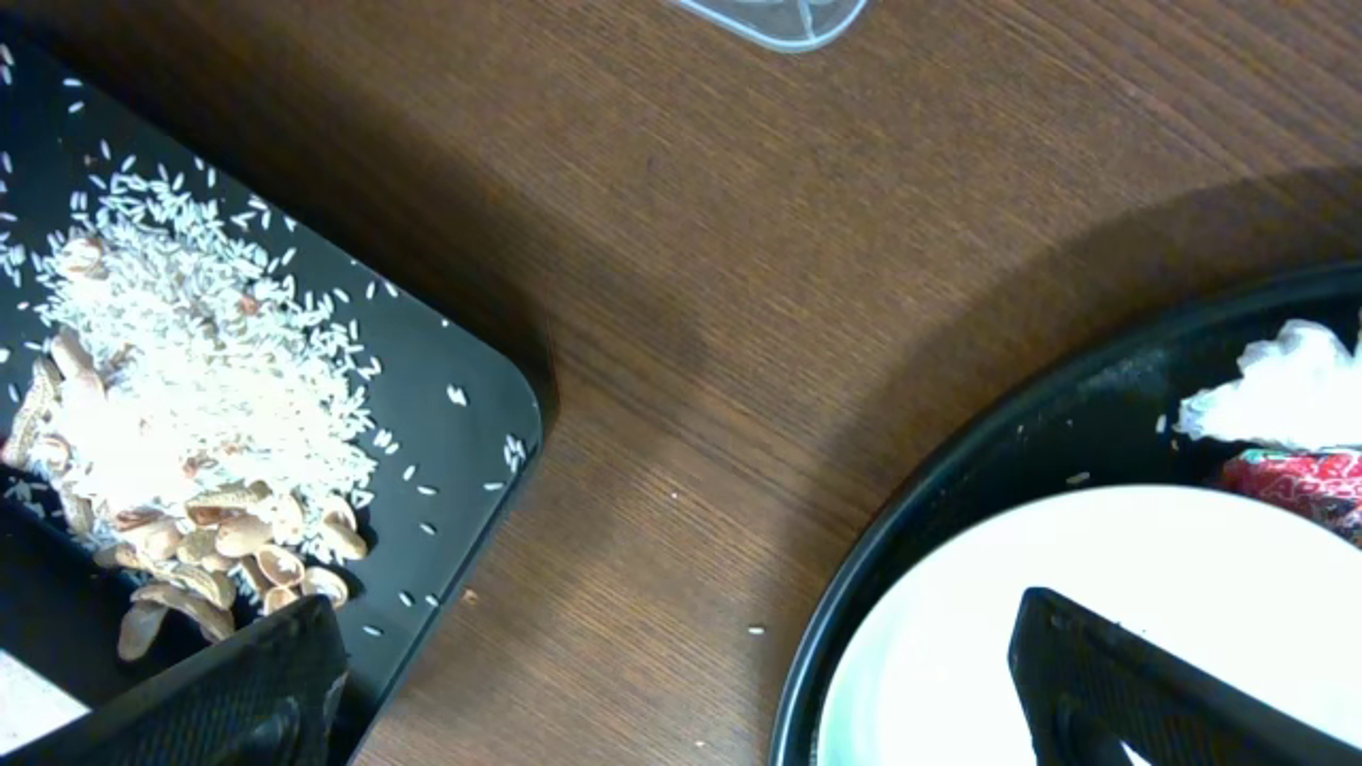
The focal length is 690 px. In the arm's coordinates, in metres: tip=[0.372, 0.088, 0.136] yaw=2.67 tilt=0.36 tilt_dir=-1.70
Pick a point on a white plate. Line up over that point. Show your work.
White plate: pixel (1203, 567)
Where the gripper would land: (732, 434)
Offset right in the picture ~ 0.149 m
Offset up in the picture ~ -0.037 m
Picture right, in the arm's axes = (cos(yaw), sin(yaw)) = (cos(2.67), sin(2.67)) = (-0.891, 0.454)
Picture up, in the arm's axes = (-sin(yaw), cos(yaw)) = (-0.454, -0.891)
Move = offset right * picture right + offset up * picture up = 0.149 * (-0.891, 0.454) + (-0.037) * (-0.454, -0.891) = (-0.116, 0.101) m
New position = tip + move = (0.372, 0.088) + (-0.116, 0.101) = (0.256, 0.189) m
Distance to move = sqrt((-0.116)**2 + 0.101**2) = 0.154 m
Already lined up (within 0.02 m)? 0.154 >= 0.02, so no
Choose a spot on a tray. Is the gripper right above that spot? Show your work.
Tray: pixel (58, 115)
Where the gripper would land: (732, 434)
Offset right in the picture ~ -0.241 m
Offset up in the picture ~ 0.109 m
Picture right, in the arm's axes = (cos(yaw), sin(yaw)) = (cos(2.67), sin(2.67)) = (-0.891, 0.454)
Picture up, in the arm's axes = (-sin(yaw), cos(yaw)) = (-0.454, -0.891)
Move = offset right * picture right + offset up * picture up = -0.241 * (-0.891, 0.454) + 0.109 * (-0.454, -0.891) = (0.165, -0.207) m
New position = tip + move = (0.372, 0.088) + (0.165, -0.207) = (0.537, -0.119) m
Distance to move = sqrt(0.165**2 + (-0.207)**2) = 0.265 m
Lined up (within 0.02 m)? 0.265 >= 0.02, so no
